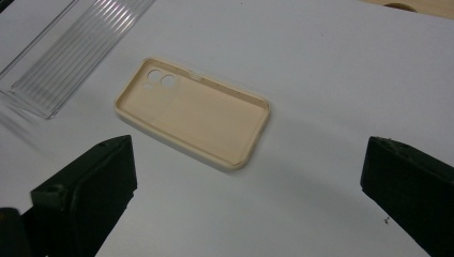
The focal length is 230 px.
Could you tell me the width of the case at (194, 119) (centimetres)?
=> 8.5 centimetres
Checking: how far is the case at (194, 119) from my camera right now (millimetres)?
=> 254 millimetres
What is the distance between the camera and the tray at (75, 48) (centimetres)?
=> 32.4 centimetres
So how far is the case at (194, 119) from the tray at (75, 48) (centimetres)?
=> 21.5 centimetres
